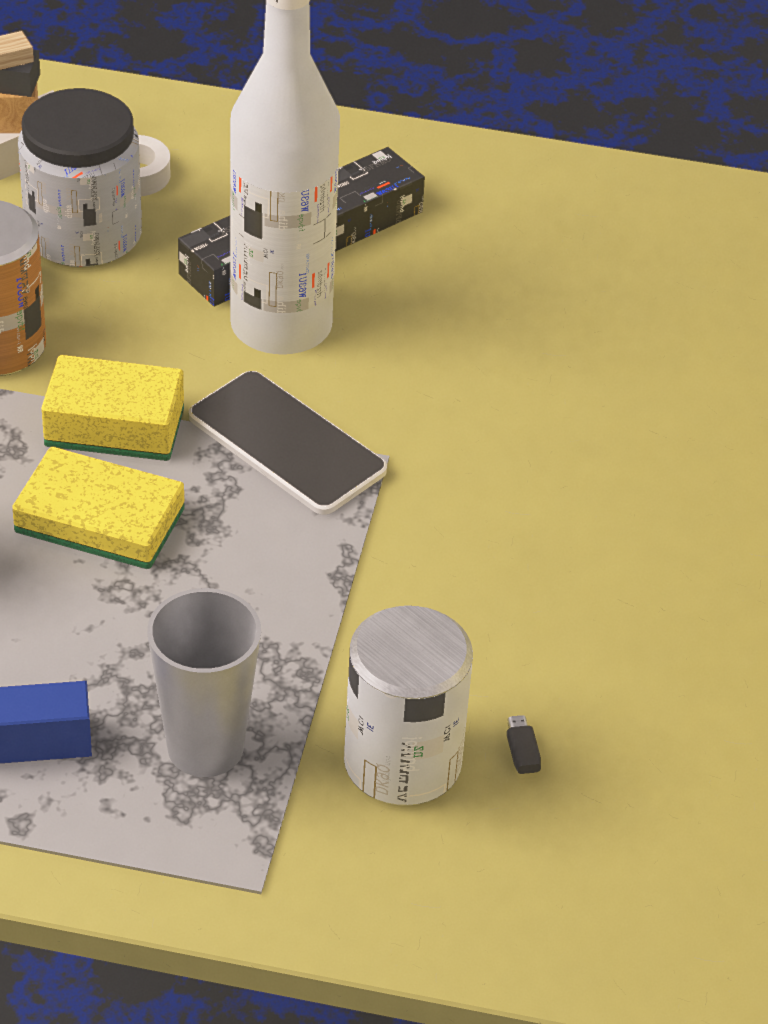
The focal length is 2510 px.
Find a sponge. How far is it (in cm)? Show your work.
Pixel: (113, 407)
Opposite edges: (44, 399), (181, 415)
Apparent span = sqrt((181 - 44)^2 + (415 - 399)^2) = 138 px
Actual span: about 9.6 cm
Depth = focal length * actual span / apparent span = 2510 * 9.6 / 138 = 174.6 cm
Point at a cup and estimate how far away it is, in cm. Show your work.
Pixel: (204, 696)
Opposite edges: (156, 682), (253, 682)
Apparent span = 253 - 156 = 97 px
Actual span: about 5.8 cm
Depth = focal length * actual span / apparent span = 2510 * 5.8 / 97 = 150.1 cm
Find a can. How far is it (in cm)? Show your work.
Pixel: (407, 704)
Opposite edges: (403, 804), (413, 606)
Apparent span = sqrt((413 - 403)^2 + (804 - 606)^2) = 198 px
Actual span: about 12.5 cm
Depth = focal length * actual span / apparent span = 2510 * 12.5 / 198 = 158.5 cm
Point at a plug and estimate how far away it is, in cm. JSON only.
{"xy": [523, 745], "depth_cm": 157.9}
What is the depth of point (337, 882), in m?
1.510
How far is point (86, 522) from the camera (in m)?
1.674
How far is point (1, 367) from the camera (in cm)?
180.4
